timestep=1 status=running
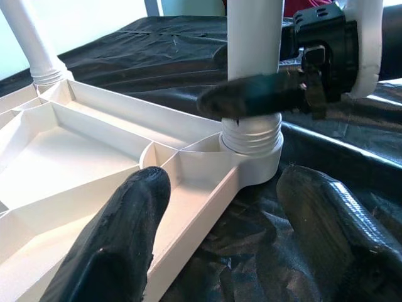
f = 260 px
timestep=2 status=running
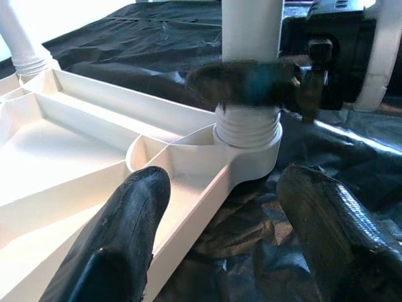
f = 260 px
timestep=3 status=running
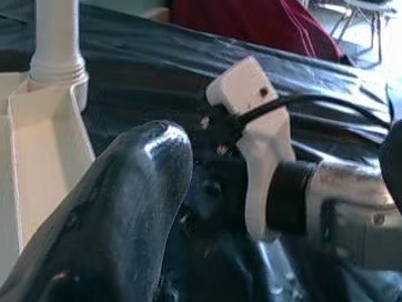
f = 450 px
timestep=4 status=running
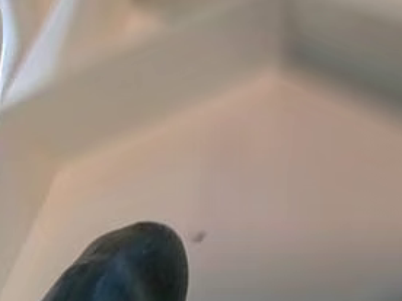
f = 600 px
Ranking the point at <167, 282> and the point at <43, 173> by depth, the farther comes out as the point at <43, 173>.
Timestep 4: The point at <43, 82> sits 0.173 m from the camera.
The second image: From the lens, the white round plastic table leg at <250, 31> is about 0.156 m away.
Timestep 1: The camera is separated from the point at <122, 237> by 0.062 m.
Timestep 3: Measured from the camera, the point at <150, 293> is 0.078 m away.
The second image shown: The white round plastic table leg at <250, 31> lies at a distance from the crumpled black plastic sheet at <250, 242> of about 0.136 m.
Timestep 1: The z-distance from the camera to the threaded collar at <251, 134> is 0.201 m.
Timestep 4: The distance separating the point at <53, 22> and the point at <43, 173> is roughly 0.047 m.
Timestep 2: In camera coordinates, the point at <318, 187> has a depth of 0.074 m.
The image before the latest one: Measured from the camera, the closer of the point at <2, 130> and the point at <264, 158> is the point at <264, 158>.
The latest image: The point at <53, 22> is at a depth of 0.191 m.
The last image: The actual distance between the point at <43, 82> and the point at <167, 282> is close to 0.098 m.
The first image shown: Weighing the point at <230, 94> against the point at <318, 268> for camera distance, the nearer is the point at <318, 268>.
